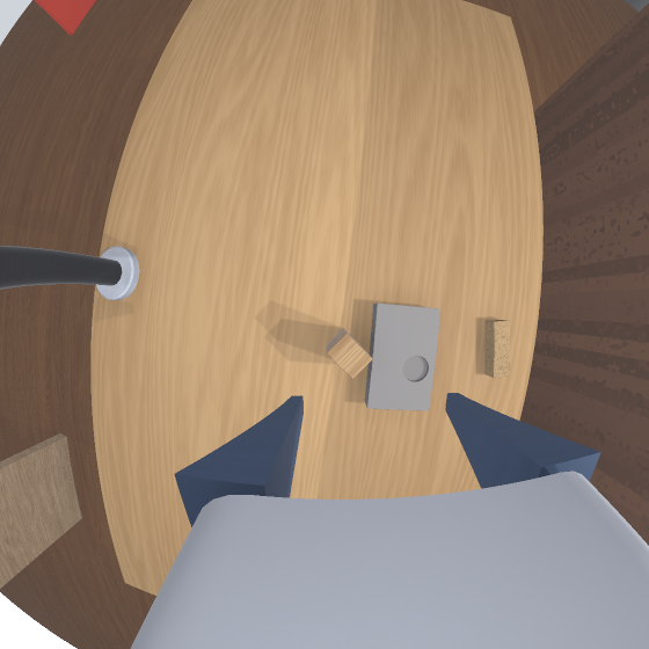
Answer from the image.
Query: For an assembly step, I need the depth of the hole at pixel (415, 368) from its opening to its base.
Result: 0.8cm
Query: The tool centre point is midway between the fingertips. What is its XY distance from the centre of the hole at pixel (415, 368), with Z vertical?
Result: 10.0cm
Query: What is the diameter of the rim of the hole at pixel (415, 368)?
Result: 3.7cm
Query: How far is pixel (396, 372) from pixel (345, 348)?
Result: 10.3cm
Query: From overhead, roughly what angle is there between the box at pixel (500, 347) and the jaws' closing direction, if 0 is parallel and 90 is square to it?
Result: 87 deg
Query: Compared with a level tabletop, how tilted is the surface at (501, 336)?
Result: 1 deg
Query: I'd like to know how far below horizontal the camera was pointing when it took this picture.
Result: 87 deg
